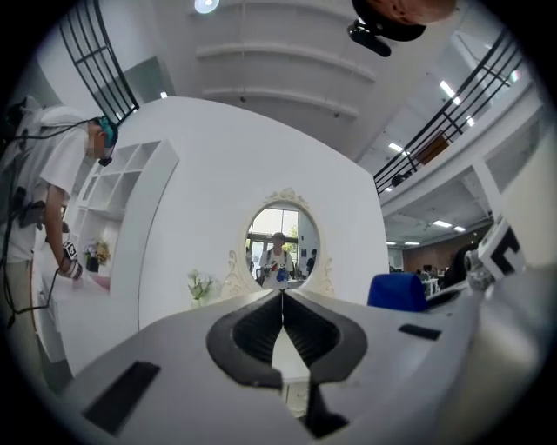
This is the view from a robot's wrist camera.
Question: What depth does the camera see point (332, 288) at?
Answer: roughly 72.0 cm

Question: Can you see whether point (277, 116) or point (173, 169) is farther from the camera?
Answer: point (277, 116)

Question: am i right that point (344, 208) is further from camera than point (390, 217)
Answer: no

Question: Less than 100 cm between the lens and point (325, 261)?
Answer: yes

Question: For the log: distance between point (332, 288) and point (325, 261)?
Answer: roughly 17.3 cm

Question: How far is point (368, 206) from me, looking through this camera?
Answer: roughly 98.2 cm

